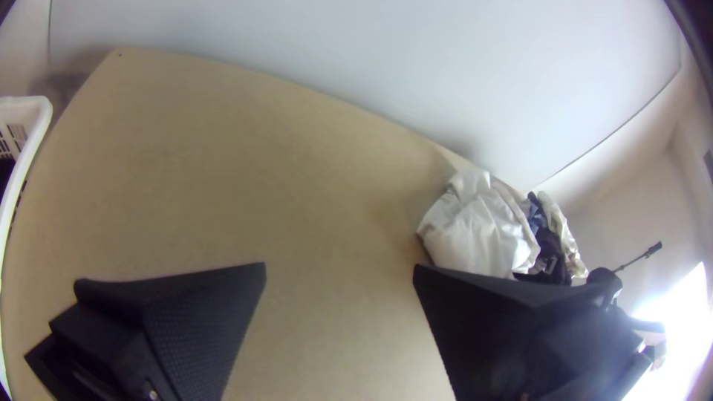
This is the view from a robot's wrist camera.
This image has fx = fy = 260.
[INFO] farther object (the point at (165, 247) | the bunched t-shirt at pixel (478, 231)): bunched t-shirt at pixel (478, 231)
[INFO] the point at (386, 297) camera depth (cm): 29.1
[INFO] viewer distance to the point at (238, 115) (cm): 30.4
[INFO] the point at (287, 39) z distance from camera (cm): 40.5
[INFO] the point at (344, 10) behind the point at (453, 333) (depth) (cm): 28.5
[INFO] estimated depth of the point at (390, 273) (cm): 31.1
